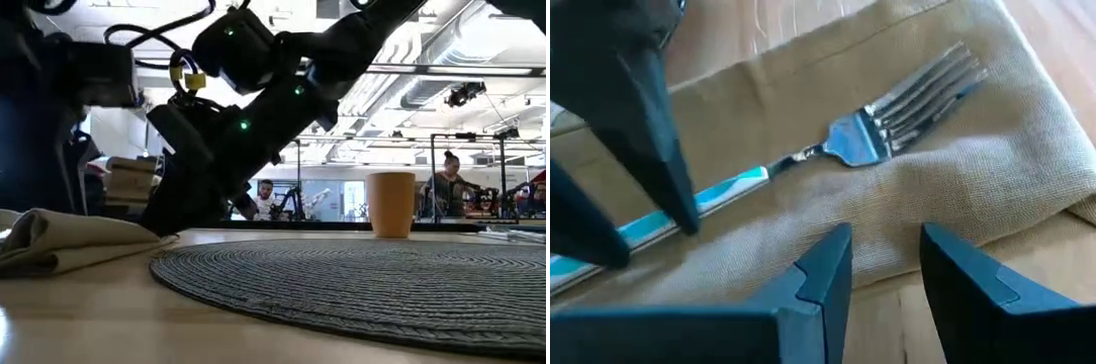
Input: How far past the fingertips, in the pointing direction, is the tan napkin @ (971,192)?
Output: That'd be 0.8 centimetres.
Input: To grab the tan napkin @ (971,192), do I steer left or right?
Output: Right, that's it.
Input: how much to move the arm left or right and up or down so it lines up with the fork @ (874,136)
Output: Go 0.4 centimetres left and 2.6 centimetres up.
